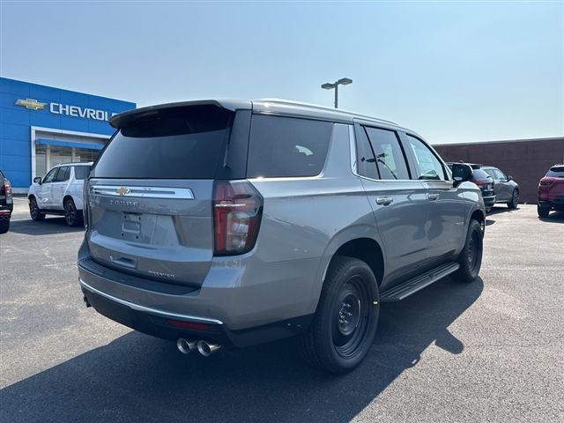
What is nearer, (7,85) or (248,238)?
(248,238)

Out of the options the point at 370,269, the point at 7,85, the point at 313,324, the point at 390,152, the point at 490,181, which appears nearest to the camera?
the point at 313,324

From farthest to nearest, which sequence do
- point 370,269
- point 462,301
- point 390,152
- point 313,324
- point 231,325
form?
point 462,301 → point 390,152 → point 370,269 → point 313,324 → point 231,325

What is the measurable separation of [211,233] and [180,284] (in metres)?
0.40

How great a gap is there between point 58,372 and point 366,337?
2.43 meters

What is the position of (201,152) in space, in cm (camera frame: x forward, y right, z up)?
(261, -51, 37)

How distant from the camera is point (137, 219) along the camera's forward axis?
110 inches

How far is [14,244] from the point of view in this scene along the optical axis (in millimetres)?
8703

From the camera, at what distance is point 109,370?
3219 millimetres

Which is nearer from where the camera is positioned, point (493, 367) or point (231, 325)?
point (231, 325)

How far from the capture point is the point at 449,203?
4.82 meters

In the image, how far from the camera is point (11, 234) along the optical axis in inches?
398

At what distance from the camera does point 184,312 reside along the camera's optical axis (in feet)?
7.95

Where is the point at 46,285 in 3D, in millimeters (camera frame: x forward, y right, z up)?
(5516, -3140, -992)

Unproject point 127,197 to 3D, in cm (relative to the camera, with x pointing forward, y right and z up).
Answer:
(283, -106, 9)

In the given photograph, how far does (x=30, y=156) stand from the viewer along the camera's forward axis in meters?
26.8

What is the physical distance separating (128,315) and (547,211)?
1475cm

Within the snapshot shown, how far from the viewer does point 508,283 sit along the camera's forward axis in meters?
5.72

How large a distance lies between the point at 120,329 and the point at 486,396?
3215mm

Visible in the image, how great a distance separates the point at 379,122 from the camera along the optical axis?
13.1 ft

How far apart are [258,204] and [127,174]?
3.73ft

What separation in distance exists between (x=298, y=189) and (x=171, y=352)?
1.90 metres

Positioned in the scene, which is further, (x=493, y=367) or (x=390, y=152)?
(x=390, y=152)
